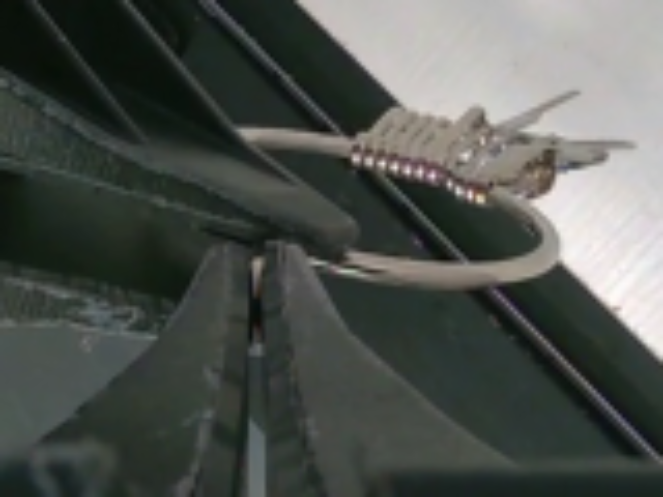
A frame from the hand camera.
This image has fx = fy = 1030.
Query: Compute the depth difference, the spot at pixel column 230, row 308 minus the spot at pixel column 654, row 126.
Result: -26 centimetres
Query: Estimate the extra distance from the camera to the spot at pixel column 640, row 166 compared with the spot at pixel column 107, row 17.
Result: 19 centimetres
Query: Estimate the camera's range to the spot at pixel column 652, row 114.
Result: 38 centimetres
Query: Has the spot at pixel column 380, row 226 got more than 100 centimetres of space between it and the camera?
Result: No
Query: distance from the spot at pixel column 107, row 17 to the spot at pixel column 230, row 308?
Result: 10 centimetres
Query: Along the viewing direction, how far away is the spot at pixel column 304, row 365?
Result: 10 centimetres
